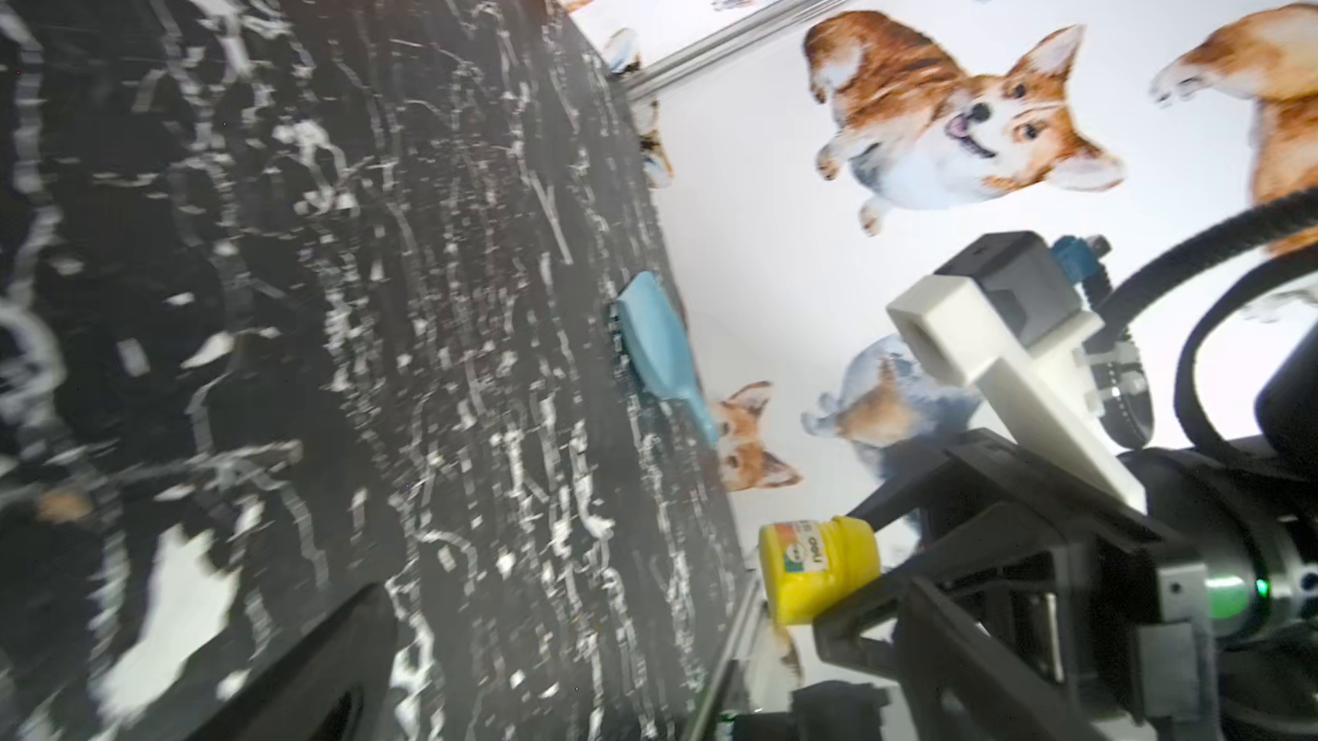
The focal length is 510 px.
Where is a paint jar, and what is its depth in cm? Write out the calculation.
Position in the image: (819, 560)
Endpoints: (763, 578), (879, 560)
Size in the image = sqrt((879 - 763)^2 + (578 - 560)^2) = 117 px
Real size: about 4.2 cm
Depth = focal length * real size / size in the image = 510 * 4.2 / 117 = 18.3 cm
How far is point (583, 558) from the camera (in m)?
0.338
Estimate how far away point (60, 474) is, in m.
0.132
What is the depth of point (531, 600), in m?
0.279
